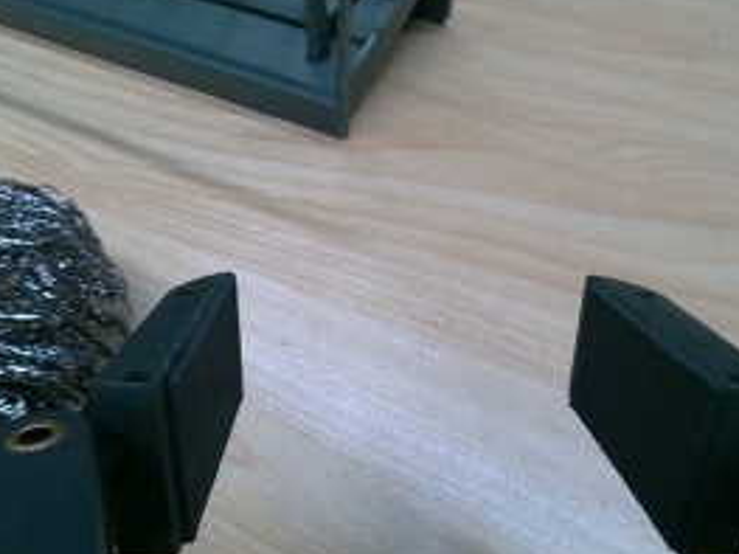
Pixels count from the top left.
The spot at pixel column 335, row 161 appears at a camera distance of 8.2 inches.
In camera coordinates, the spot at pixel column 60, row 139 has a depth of 8.5 inches.
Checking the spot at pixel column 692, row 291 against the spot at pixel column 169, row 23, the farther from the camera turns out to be the spot at pixel column 169, row 23.
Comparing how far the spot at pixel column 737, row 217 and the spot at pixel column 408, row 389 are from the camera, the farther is the spot at pixel column 737, row 217.
